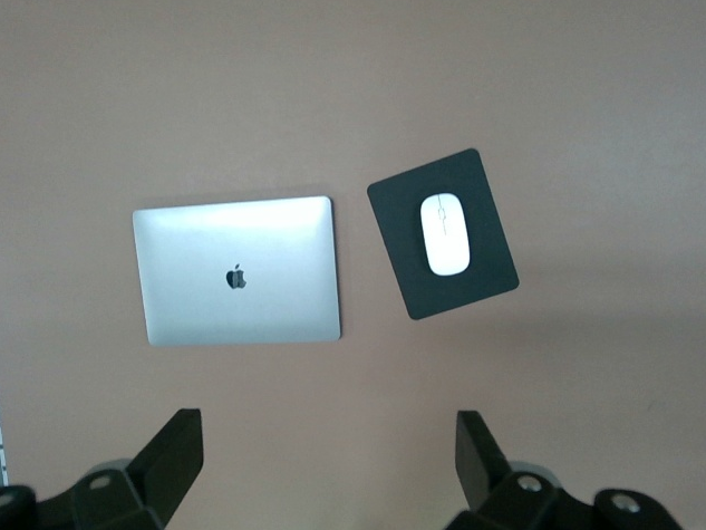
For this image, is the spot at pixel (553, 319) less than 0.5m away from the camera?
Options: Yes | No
No
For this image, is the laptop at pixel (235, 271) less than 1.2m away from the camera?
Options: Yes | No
Yes
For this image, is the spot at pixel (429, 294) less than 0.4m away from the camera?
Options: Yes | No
No
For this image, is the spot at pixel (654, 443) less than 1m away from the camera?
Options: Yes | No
Yes
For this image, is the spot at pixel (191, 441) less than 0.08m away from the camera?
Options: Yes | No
No
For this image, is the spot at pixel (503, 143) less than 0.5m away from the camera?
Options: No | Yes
No
